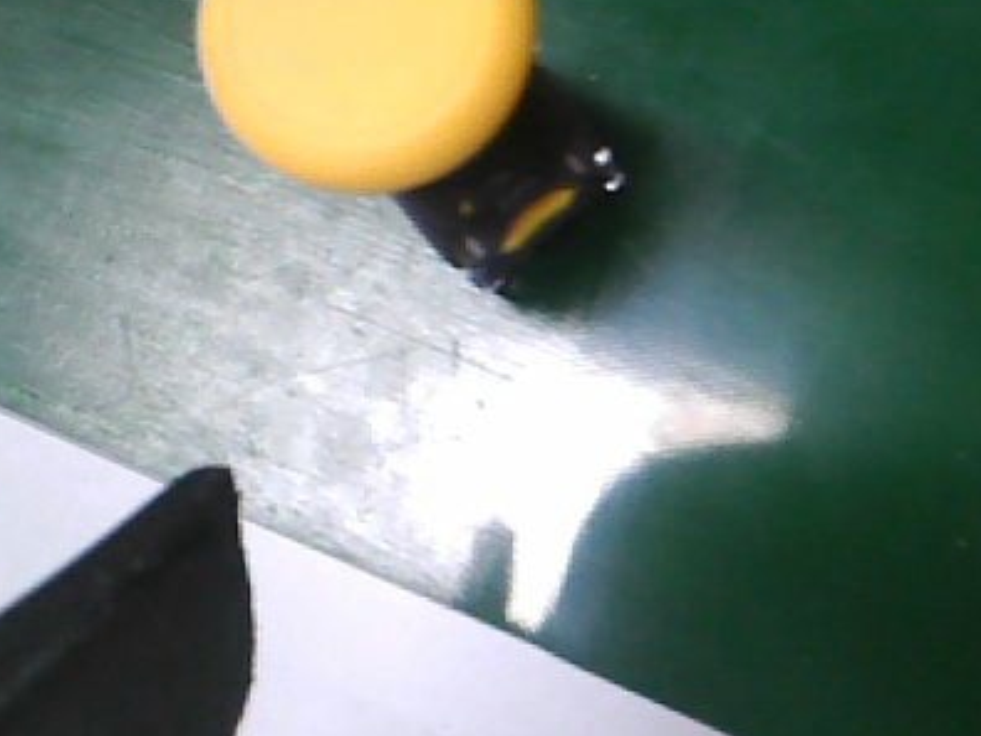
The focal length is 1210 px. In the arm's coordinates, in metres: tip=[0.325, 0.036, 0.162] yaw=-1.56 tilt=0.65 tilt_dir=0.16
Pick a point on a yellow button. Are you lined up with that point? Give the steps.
Yellow button: pixel (367, 3)
Where the gripper would land if lowered vertically: (701, 555)
Error right in the picture ≈ -0.026 m
Error up in the picture ≈ 0.055 m
Picture right, in the arm's axes = (cos(yaw), sin(yaw)) = (cos(-1.56), sin(-1.56)) = (0.011, -1.000)
Picture up, in the arm's axes = (-sin(yaw), cos(yaw)) = (1.000, 0.011)
Move = error right · picture right + error up · picture up = -0.026 · (0.011, -1.000) + 0.055 · (1.000, 0.011) = (0.055, 0.027) m
Target = tip + move = (0.325, 0.036) + (0.055, 0.027) = (0.380, 0.063) m
Distance to move = √(0.055² + 0.027²) = 0.061 m
Lined up (within 0.02 m)? 0.061 ≥ 0.02, so no
